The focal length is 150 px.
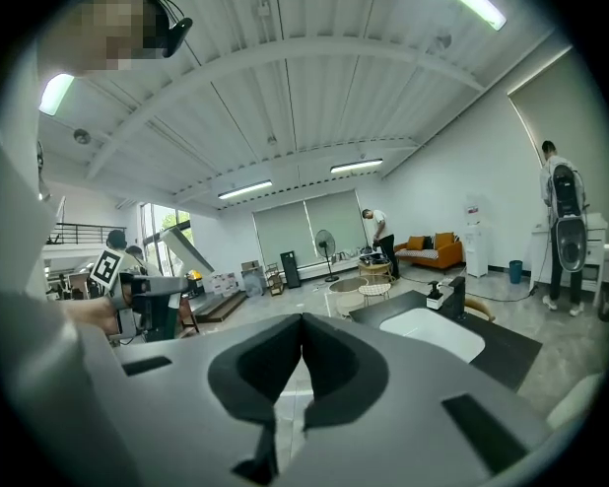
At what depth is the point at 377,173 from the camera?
439.4cm

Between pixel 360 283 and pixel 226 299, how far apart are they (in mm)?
3300

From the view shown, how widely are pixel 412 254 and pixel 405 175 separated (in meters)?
2.06

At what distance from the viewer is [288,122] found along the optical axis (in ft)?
5.53

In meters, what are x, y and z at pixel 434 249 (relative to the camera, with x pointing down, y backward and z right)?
(0.147, -2.762, 2.934)

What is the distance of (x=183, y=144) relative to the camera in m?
1.43

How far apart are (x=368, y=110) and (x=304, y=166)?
174.6cm

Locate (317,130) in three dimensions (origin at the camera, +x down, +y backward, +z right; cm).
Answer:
(-173.8, -196.7, 20.9)

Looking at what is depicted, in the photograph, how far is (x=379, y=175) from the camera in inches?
172.32

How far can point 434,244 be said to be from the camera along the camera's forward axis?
2772 mm

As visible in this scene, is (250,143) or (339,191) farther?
(339,191)

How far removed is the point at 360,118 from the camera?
1.79 meters

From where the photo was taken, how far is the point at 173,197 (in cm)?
251.6

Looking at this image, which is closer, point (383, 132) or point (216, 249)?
point (383, 132)

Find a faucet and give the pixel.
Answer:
(452,298)

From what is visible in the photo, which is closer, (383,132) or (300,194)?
(383,132)

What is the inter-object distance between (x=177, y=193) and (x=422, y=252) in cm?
545.1

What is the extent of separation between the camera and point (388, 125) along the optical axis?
1980mm
